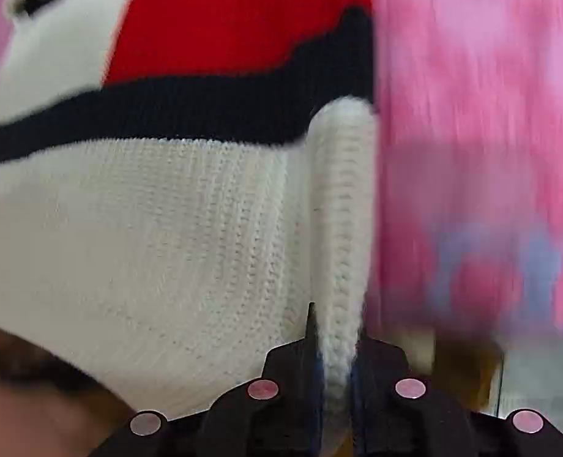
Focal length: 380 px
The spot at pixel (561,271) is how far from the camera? about 13.0 cm
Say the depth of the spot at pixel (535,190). about 13.6 cm
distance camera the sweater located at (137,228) about 18.7 cm
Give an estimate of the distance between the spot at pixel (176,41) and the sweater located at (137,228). about 11.2 cm
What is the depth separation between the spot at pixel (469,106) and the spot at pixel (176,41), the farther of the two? about 5.1 cm
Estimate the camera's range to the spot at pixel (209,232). about 16.5 cm
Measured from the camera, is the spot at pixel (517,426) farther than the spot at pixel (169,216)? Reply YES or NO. NO
